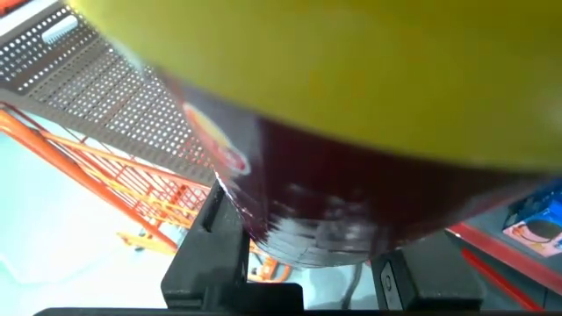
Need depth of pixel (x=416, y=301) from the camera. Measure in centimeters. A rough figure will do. The depth is 7cm.
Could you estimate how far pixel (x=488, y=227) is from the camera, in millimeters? The depth is 659mm.
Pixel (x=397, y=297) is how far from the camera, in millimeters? The depth is 75mm.
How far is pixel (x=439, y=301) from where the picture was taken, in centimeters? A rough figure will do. The camera is 7cm from pixel (x=439, y=301).
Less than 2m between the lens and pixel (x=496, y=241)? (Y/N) Y
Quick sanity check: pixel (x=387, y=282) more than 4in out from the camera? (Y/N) N
